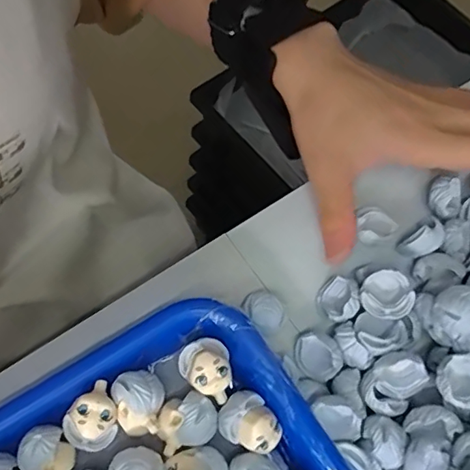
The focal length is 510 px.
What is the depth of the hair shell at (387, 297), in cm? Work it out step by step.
Opposite edges: (359, 294), (415, 294)
Real span ≈ 2.8 cm
Span in pixels = 415 - 359 = 56 px
Distance from the camera = focal length · real span / span in pixels = 510 · 2.8 / 56 = 25.5 cm
